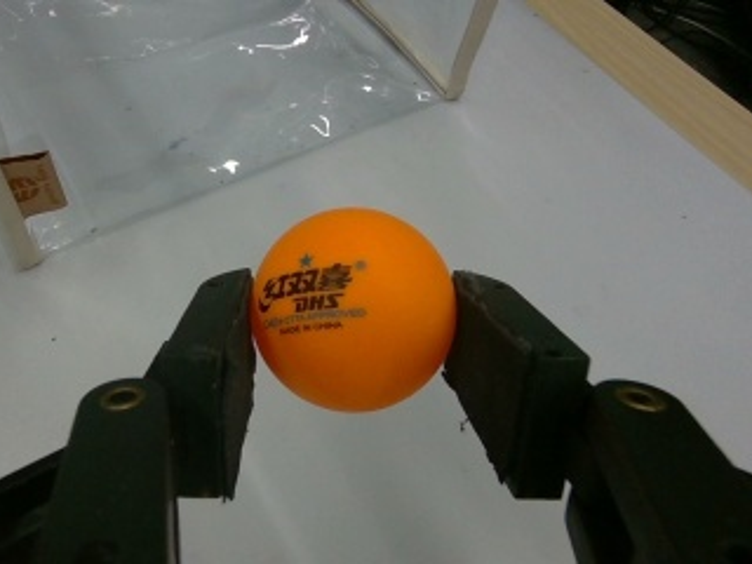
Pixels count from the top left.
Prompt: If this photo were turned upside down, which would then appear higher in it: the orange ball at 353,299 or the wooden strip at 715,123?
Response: The orange ball.

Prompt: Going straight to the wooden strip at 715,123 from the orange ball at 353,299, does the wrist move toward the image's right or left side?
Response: Right.

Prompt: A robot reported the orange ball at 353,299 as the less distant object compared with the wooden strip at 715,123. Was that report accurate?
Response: Yes.

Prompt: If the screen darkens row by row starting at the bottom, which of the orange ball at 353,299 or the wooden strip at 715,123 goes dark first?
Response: The orange ball.

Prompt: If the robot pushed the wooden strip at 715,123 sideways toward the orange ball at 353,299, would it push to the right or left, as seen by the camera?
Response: Left.

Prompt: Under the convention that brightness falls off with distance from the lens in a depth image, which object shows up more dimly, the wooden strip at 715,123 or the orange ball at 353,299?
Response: The wooden strip.

